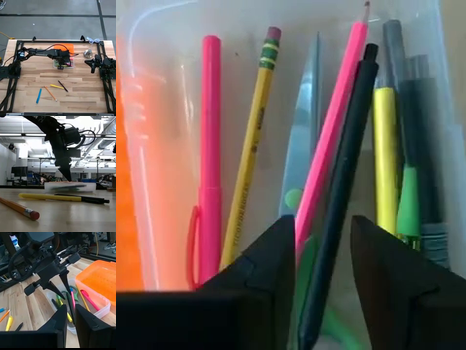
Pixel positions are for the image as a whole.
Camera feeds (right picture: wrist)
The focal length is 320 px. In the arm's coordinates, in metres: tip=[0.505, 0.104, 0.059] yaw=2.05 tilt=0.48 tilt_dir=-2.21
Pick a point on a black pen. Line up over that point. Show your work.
Black pen: at (338, 185)
Spot straight below the gripper: (337, 226)
Gap right in the picture ≈ 0.000 m
Gap up in the picture ≈ 0.018 m
Picture right, in the arm's axes = (cos(yaw), sin(yaw)) = (cos(2.05), sin(2.05)) = (-0.461, 0.887)
Picture up, in the arm's axes = (-sin(yaw), cos(yaw)) = (-0.887, -0.461)
Move = gap right × picture right + gap up × picture up = 0.000 × (-0.461, 0.887) + 0.018 × (-0.887, -0.461) = (-0.016, -0.008) m
New position = tip + move = (0.505, 0.104) + (-0.016, -0.008) = (0.489, 0.096) m
Distance to move = √((-0.016)² + (-0.008)²) = 0.018 m
Lined up before the move (within 0.02 m)? 0.018 < 0.02, so yes
